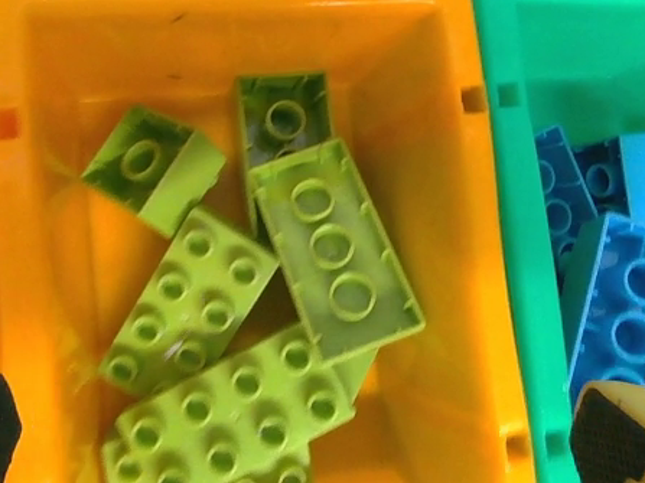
the green bin seen at (x=525, y=212) forward offset from the jaw tips along the gripper's axis ... 60 mm.
left or right from the fingertips to the green bin seen at (x=525, y=212) ... Right.
